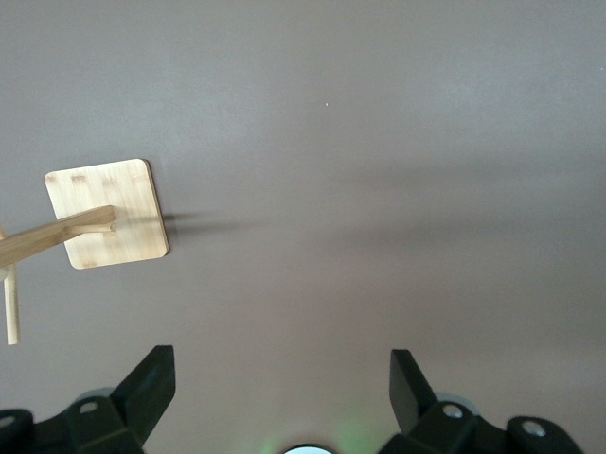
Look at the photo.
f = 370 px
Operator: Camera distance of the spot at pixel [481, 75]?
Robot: That's 55.6 centimeters.
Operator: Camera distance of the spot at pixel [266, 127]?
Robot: That's 56.5 centimeters.
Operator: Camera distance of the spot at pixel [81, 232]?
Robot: That's 45.6 centimeters.
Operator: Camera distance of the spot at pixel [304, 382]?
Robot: That's 67.2 centimeters.
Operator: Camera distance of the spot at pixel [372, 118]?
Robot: That's 56.7 centimeters.
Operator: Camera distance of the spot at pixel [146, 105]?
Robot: That's 55.3 centimeters.
